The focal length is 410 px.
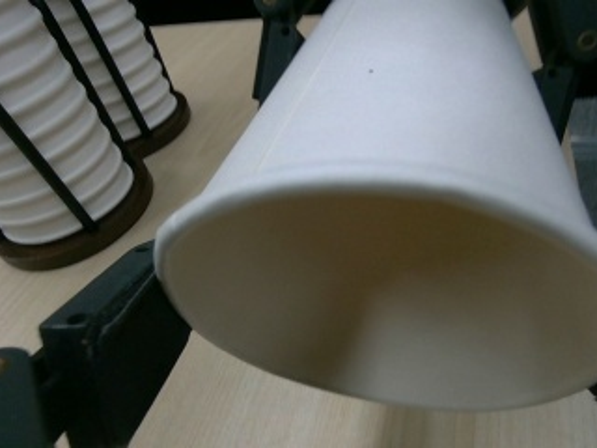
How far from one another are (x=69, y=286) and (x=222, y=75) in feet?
0.812

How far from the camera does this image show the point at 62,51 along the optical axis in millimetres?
240

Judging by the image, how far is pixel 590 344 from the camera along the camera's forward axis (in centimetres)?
6.3

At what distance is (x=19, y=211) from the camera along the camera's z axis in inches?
9.23

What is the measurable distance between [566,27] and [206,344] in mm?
181

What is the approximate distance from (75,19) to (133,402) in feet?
0.856

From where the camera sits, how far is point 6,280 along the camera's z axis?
10.09 inches

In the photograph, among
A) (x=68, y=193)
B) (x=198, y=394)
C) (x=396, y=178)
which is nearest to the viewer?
(x=396, y=178)

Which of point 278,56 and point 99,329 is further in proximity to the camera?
point 278,56

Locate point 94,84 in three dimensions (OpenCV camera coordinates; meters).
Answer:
(-0.136, -0.093, 0.278)

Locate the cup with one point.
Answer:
(400, 280)

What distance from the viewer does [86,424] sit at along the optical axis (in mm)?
68

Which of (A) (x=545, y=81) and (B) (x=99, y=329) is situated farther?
(A) (x=545, y=81)

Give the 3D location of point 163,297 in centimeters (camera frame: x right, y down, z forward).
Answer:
(-2.6, 1.4, 8.0)

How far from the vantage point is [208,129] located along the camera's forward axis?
33.5cm

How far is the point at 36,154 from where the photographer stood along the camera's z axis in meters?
0.212

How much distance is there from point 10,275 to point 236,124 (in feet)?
0.606

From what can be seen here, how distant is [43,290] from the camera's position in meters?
0.244
